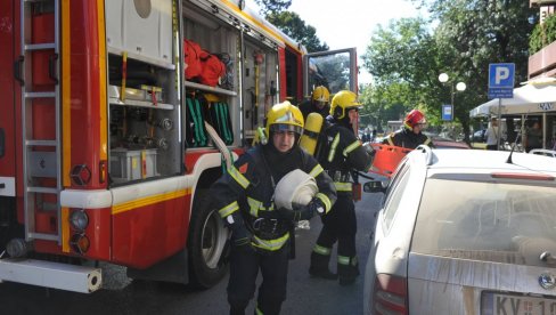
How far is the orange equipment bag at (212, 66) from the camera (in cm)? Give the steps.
Endpoints: (212, 54), (212, 86)
Physical size ≈ 31.4 cm
Apparent size = 86 - 54 = 32 px
Focal length ≈ 500 px
Distance from the camera = focal length * physical size / apparent size = 500 * 31.4 / 32 = 490.6 cm
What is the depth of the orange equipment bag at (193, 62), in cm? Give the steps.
Endpoints: (190, 40), (190, 80)
Physical size ≈ 36.3 cm
Apparent size = 80 - 40 = 40 px
Distance from the camera = focal length * physical size / apparent size = 500 * 36.3 / 40 = 453.8 cm
